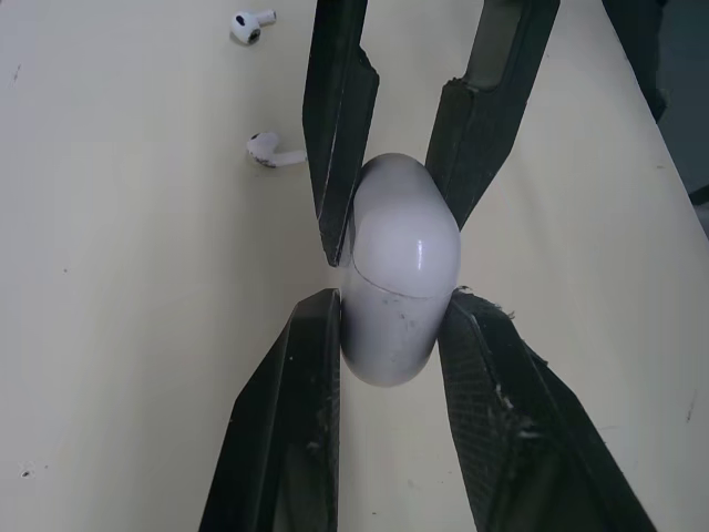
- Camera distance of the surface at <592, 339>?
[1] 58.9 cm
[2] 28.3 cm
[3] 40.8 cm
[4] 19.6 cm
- [4]
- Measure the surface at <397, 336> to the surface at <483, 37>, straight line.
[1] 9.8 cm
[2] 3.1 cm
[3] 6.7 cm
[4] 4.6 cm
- [3]
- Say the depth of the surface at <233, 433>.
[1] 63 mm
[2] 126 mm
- [1]
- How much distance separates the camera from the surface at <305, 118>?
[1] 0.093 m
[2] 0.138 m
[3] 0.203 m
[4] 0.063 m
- [1]
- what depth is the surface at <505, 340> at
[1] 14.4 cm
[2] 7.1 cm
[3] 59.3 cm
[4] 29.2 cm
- [2]
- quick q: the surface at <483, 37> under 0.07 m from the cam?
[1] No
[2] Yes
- [1]
